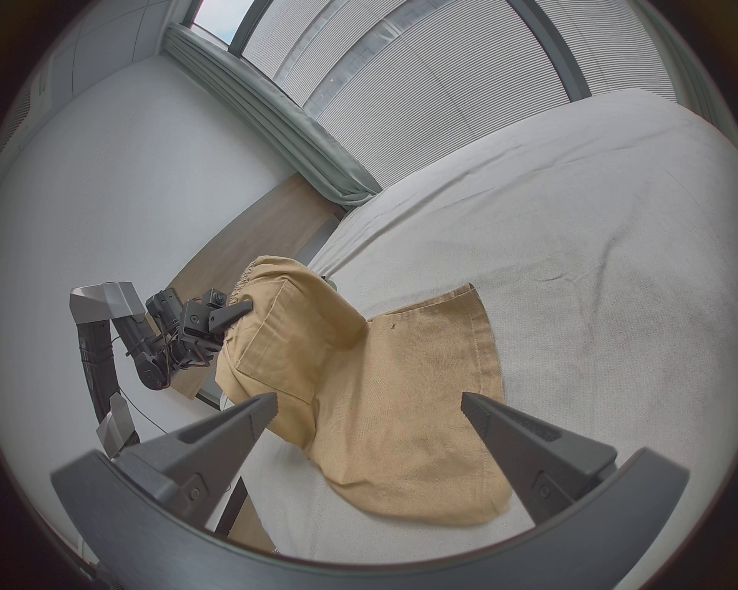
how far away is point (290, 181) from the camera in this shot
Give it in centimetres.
116.1 cm.

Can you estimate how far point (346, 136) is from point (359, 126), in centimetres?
11.4 cm.

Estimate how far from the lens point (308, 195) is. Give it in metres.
1.232 m.

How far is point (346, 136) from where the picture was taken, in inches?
41.5 in.

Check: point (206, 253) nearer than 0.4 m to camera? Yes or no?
No.

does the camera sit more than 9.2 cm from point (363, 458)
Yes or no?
Yes.

